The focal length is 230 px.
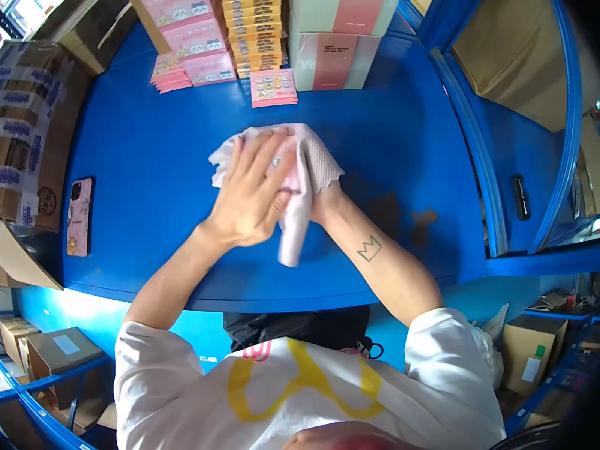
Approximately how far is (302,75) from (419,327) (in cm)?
42.7

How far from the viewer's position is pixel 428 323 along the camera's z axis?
254 mm

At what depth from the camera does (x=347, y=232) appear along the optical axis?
29.3cm

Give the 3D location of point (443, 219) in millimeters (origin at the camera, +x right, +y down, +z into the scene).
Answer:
(256, -7, 354)

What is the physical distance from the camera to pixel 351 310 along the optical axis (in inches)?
22.02

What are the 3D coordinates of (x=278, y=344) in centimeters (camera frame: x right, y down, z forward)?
(-3.9, 23.7, 41.3)

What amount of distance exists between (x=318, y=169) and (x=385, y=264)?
0.489 feet

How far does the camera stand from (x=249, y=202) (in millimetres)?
276

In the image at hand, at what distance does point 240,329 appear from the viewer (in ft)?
1.674

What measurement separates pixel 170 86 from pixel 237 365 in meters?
0.551

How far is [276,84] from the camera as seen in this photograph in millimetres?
349

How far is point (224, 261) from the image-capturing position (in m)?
0.319

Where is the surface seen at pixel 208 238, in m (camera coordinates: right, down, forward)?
(-0.117, 0.018, 0.281)

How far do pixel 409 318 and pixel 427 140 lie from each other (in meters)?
0.313

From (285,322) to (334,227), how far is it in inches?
12.80

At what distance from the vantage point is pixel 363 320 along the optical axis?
58.2 centimetres

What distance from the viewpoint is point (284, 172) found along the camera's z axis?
285 millimetres
